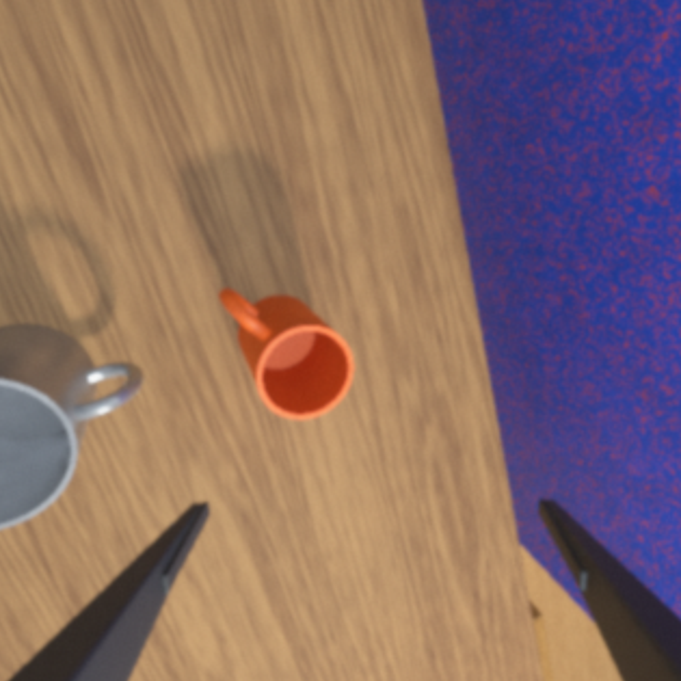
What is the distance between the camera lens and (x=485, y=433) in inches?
21.64

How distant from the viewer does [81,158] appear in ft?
1.212

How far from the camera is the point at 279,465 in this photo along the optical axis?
19.21 inches

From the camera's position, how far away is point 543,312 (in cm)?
94.8

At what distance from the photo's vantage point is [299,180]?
0.416m

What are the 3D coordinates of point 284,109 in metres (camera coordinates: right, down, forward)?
(-0.041, -0.177, 0.396)

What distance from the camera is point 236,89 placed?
0.383 metres

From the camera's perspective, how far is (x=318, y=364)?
1.409ft

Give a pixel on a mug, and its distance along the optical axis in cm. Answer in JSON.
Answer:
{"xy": [297, 362], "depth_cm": 45.8}

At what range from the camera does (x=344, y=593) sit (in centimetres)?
55.4

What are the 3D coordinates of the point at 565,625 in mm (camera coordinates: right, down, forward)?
(805, 997, 1921)
